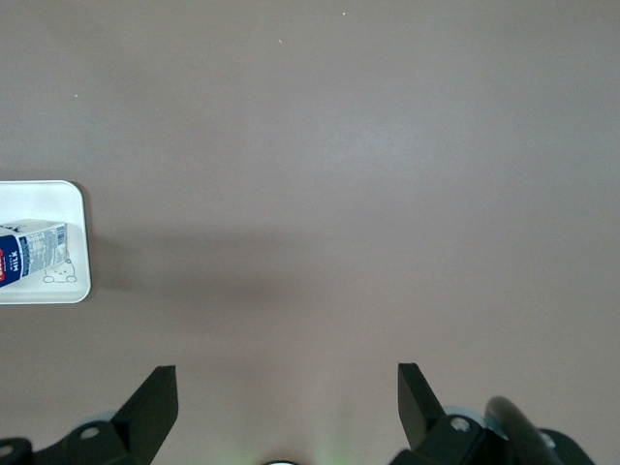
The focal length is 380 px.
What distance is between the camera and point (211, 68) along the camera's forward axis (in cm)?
62.7

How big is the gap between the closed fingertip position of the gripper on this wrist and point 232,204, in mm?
524

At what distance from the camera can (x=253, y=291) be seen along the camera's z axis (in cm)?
68.1

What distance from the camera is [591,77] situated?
24.87 inches

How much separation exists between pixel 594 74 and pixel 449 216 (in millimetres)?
339

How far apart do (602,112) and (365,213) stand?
44.1 cm

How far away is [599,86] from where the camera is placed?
2.080 ft

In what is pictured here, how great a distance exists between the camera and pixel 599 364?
706 mm

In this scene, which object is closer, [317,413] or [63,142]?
[63,142]

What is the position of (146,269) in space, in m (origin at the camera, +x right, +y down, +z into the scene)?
(-0.299, 0.065, 0.674)

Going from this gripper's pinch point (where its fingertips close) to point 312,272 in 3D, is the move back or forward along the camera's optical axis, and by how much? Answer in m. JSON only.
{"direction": "forward", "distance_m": 0.514}

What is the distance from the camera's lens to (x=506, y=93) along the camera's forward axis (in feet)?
2.083

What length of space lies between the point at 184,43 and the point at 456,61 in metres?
0.458

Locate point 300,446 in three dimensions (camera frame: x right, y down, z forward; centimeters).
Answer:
(-2.3, 41.4, 72.6)

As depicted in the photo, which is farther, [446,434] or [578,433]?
[578,433]

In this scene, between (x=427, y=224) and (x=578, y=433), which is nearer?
(x=427, y=224)

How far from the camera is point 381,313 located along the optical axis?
68.9 centimetres

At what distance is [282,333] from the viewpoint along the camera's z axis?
0.693 m

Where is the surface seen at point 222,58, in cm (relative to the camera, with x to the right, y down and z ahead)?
(-15.1, -29.4, 62.5)

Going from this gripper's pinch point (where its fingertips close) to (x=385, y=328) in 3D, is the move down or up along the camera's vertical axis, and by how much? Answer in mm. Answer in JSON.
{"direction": "down", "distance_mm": 116}

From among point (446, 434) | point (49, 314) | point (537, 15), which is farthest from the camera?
point (49, 314)

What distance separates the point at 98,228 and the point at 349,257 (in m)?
0.450

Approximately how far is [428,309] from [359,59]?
1.498 ft

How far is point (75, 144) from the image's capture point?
2.108 feet

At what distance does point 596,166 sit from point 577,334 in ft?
1.024

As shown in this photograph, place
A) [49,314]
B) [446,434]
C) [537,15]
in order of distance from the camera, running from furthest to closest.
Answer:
[49,314], [537,15], [446,434]

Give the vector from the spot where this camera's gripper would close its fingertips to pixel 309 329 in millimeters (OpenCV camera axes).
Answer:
(5, 117, 529)
